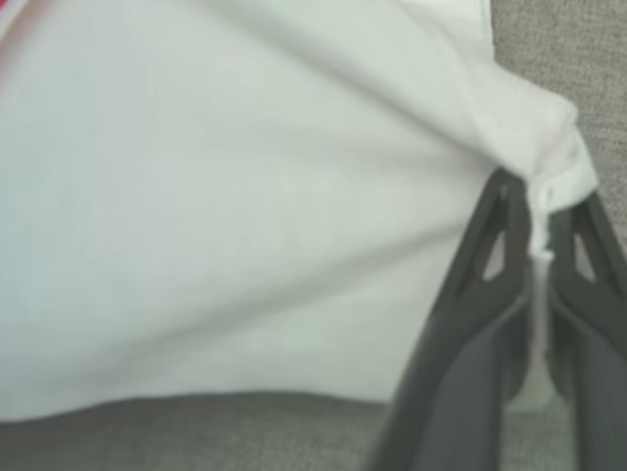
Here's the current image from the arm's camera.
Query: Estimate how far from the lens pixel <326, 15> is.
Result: Roughly 126 mm.
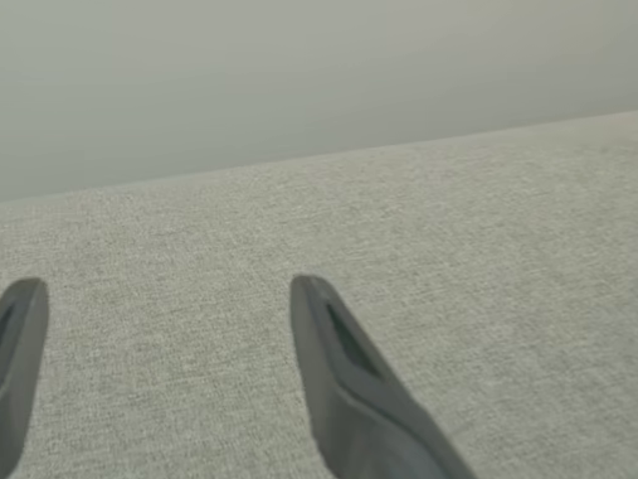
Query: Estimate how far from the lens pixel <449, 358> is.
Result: Roughly 215 mm.
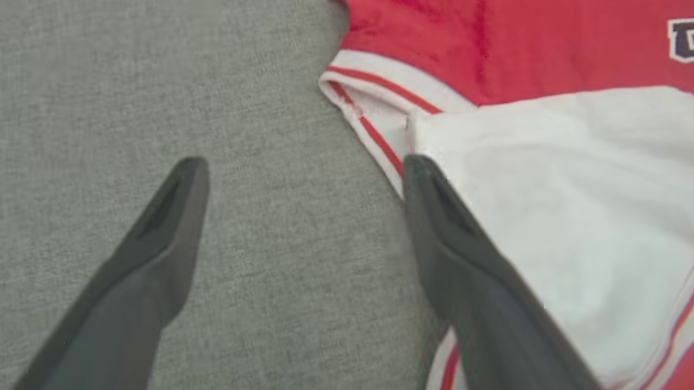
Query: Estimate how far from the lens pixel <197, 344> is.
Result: Roughly 174 mm.
